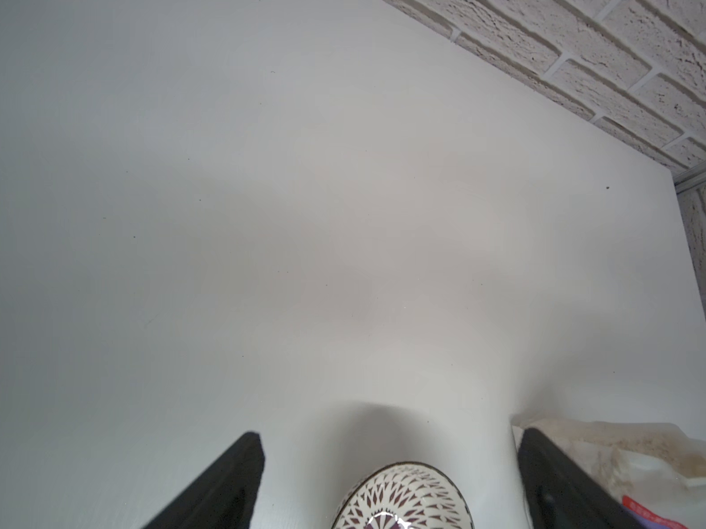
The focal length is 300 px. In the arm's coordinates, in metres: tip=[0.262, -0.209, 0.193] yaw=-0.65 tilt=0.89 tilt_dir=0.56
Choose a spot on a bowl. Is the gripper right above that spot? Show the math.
Bowl: pixel (401, 499)
Going straight down, the gripper lands at: (310, 404)
Offset right in the picture ≈ 0.070 m
Offset up in the picture ≈ -0.065 m
Picture right, in the arm's axes = (cos(yaw), sin(yaw)) = (cos(-0.65), sin(-0.65)) = (0.796, -0.605)
Picture up, in the arm's axes = (-sin(yaw), cos(yaw)) = (0.605, 0.796)
Move = offset right * picture right + offset up * picture up = 0.070 * (0.796, -0.605) + (-0.065) * (0.605, 0.796) = (0.016, -0.094) m
Target = tip + move = (0.262, -0.209) + (0.016, -0.094) = (0.278, -0.303) m
Length of the move = sqrt(0.016^2 + (-0.094)^2) = 0.095 m
Lined up (within 0.02 m)? 0.095 >= 0.02, so no
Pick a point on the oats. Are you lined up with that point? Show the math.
Oats: pixel (621, 441)
Going straight down, the gripper lands at: (310, 404)
Offset right in the picture ≈ 0.233 m
Offset up in the picture ≈ -0.027 m
Picture right, in the arm's axes = (cos(yaw), sin(yaw)) = (cos(-0.65), sin(-0.65)) = (0.796, -0.605)
Picture up, in the arm's axes = (-sin(yaw), cos(yaw)) = (0.605, 0.796)
Move = offset right * picture right + offset up * picture up = 0.233 * (0.796, -0.605) + (-0.027) * (0.605, 0.796) = (0.169, -0.162) m
Target = tip + move = (0.262, -0.209) + (0.169, -0.162) = (0.431, -0.371) m
Length of the move = sqrt(0.169^2 + (-0.162)^2) = 0.234 m
Lined up (within 0.02 m)? 0.234 >= 0.02, so no
